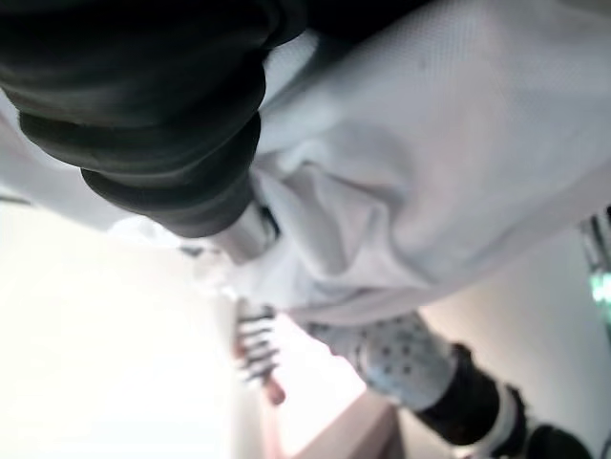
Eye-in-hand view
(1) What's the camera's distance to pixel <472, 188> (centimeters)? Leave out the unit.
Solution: 9.8
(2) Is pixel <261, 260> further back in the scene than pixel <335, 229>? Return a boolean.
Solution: true
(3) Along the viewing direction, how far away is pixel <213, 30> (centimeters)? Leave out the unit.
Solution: 5.1
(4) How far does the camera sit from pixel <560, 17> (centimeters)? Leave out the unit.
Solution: 7.6
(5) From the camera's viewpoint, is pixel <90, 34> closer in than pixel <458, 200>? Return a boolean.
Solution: true
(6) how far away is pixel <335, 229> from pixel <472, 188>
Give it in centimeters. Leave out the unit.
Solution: 4.6
